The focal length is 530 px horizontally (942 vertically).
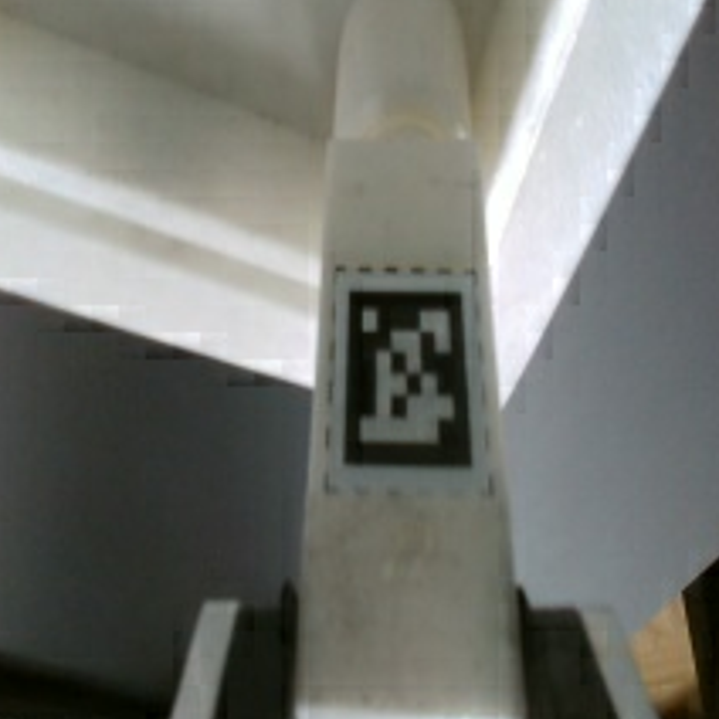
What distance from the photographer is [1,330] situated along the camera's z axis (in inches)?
8.29

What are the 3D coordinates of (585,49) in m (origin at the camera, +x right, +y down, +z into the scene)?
(0.044, -0.034, 0.104)

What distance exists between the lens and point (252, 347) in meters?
0.153

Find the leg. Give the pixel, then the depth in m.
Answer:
(408, 286), 0.086 m

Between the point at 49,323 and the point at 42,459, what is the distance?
0.067m

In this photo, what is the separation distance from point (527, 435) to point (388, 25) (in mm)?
132

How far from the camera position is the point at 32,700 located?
0.417 meters

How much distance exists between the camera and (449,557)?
0.239 feet

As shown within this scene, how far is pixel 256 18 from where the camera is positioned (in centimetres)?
13.6

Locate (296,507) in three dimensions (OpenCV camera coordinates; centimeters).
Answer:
(-3.1, 4.1, 26.2)

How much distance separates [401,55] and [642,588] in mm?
239

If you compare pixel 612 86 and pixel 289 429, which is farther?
pixel 289 429

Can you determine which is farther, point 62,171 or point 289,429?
point 289,429

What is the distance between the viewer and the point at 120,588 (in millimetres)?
323

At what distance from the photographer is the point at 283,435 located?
0.763 ft

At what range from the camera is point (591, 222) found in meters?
0.125

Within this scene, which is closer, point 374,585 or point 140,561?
point 374,585

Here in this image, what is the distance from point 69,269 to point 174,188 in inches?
1.25
